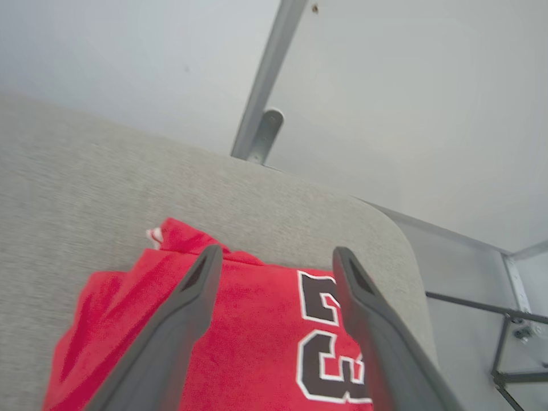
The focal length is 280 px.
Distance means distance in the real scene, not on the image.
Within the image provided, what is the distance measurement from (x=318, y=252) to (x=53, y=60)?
484 mm

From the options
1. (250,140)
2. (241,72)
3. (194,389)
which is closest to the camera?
(194,389)

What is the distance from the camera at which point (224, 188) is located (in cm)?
28.8

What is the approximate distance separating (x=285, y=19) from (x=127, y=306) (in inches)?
15.74

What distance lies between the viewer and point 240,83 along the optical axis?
0.453m

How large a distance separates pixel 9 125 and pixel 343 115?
49.9 centimetres

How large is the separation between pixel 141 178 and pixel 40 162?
0.264ft

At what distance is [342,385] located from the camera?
7.88 inches

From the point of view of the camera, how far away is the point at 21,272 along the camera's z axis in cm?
18.6

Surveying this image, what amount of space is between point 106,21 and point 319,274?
42.7cm

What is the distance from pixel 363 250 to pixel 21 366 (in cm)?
30.0

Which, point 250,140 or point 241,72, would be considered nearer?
point 241,72

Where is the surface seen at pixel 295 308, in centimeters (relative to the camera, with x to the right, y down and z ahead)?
(1.6, 7.8, 21.3)

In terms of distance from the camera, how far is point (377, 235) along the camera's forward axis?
343 mm

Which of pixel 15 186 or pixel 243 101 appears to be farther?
pixel 243 101

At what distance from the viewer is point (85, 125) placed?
272mm

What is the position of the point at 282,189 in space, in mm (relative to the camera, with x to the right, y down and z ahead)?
(9, -17, 315)

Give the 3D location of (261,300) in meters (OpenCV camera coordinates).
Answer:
(-0.009, 0.070, 0.207)

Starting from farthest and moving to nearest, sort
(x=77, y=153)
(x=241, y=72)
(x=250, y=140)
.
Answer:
(x=250, y=140) > (x=241, y=72) > (x=77, y=153)

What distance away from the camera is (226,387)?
0.174m

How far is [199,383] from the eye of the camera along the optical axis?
17.0 centimetres

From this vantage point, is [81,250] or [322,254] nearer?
[81,250]

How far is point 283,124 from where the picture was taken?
0.578 meters
